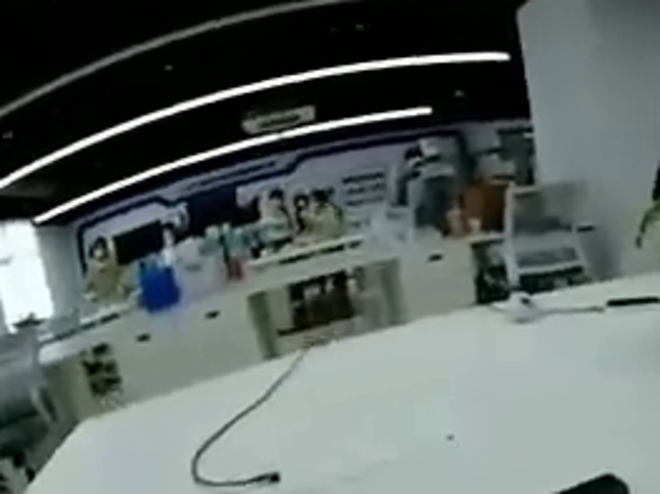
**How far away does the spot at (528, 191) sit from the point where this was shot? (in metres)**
2.74

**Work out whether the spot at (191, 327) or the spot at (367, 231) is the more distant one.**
spot at (367, 231)

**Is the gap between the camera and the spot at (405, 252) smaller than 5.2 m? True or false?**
true

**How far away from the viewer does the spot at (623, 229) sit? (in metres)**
2.60

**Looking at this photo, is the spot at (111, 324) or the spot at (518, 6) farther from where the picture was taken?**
spot at (518, 6)

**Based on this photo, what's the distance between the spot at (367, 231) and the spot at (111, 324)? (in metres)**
1.63

